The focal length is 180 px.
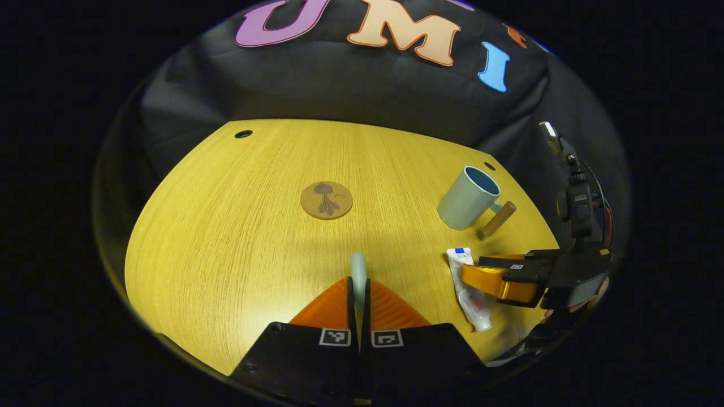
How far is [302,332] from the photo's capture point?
2.51 inches

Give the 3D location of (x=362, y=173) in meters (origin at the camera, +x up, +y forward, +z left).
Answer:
(0.072, 0.335, -0.002)

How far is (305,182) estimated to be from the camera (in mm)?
293

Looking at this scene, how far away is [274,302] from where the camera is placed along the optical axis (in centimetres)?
15.5

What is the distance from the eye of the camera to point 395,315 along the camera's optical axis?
9.0cm

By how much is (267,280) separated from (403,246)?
18.1cm

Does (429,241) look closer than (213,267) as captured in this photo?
No

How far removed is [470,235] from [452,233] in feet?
0.139

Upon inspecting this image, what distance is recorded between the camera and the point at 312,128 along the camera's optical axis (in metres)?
0.452

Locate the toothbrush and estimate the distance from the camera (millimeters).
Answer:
(357, 270), 144 millimeters

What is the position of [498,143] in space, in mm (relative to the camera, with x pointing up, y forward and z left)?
(287, 524, -539)

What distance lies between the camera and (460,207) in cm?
24.7

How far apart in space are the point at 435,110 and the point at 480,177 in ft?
1.310

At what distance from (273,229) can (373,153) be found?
0.287 metres

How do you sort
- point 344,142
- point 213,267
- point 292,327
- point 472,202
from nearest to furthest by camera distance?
point 292,327, point 213,267, point 472,202, point 344,142

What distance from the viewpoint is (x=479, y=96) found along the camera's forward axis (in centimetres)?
40.6

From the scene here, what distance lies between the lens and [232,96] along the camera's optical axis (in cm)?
34.3

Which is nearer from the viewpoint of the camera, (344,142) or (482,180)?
(482,180)
